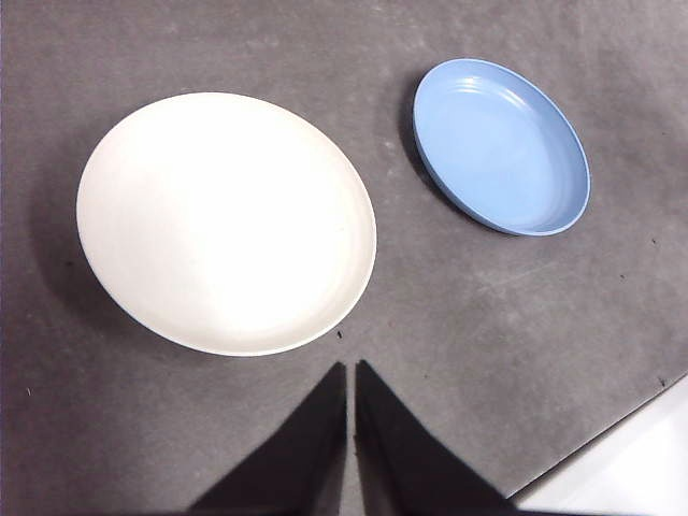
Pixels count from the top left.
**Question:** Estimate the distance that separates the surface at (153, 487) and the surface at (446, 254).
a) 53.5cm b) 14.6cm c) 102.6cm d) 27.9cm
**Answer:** d) 27.9cm

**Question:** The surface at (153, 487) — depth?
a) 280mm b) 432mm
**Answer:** a) 280mm

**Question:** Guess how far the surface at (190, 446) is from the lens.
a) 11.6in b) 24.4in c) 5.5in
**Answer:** a) 11.6in

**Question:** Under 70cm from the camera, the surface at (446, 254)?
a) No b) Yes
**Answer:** b) Yes

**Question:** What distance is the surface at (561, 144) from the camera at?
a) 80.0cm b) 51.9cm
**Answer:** b) 51.9cm

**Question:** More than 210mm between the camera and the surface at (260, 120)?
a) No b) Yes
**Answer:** b) Yes

